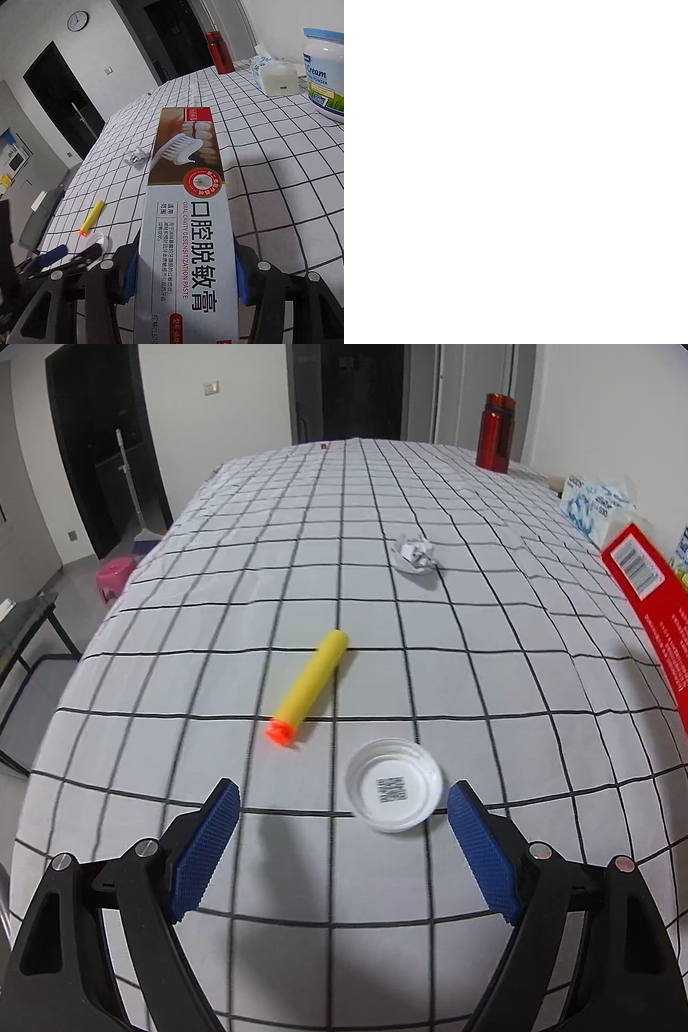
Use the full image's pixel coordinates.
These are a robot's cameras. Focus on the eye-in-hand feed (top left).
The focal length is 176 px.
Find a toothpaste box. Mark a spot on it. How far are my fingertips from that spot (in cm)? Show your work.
Where the fingertips would meet: pixel (186, 239), depth ≈ 12.9 cm
Toothpaste box: pixel (184, 233), depth ≈ 9.7 cm
Ahead = object depth - fingertip depth = 9.7 - 12.9 = -3.2 cm
Right of the fingertips ≈ -0.1 cm
Down from the fingertips ≈ -1.3 cm
Straight-line distance = sqrt(ahead^2 + right^2 + down^2) = sqrt((-3.2)^2 + (-0.1)^2 + (-1.3)^2) = 3.5 cm
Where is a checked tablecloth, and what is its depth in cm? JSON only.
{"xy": [312, 196], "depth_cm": 15.0}
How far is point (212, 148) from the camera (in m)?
0.14
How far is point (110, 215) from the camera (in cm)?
25.8
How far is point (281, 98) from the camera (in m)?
0.30
